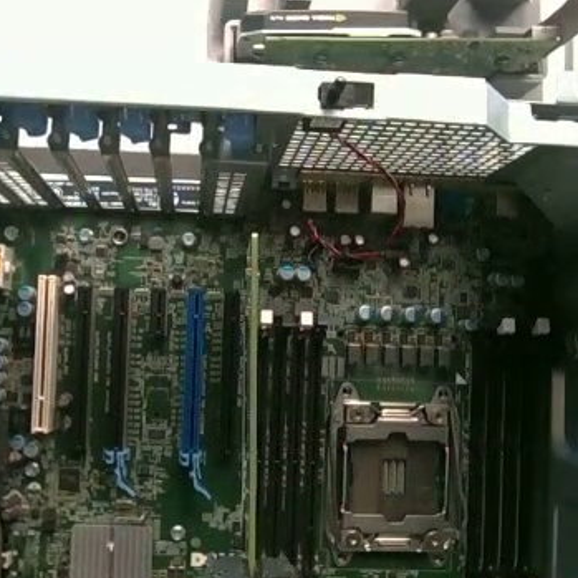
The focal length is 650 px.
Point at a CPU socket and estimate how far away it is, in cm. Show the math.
Location: (394, 451)
Edges: (392, 550), (399, 402)
Apparent size = √((399 - 392)² + (550 - 402)²) = 148 px
True size ≈ 8.3 cm
Depth = focal length × true size / apparent size = 650 × 8.3 / 148 = 36.5 cm
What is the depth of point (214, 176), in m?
0.290
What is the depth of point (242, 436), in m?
0.369
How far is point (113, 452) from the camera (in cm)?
35.6
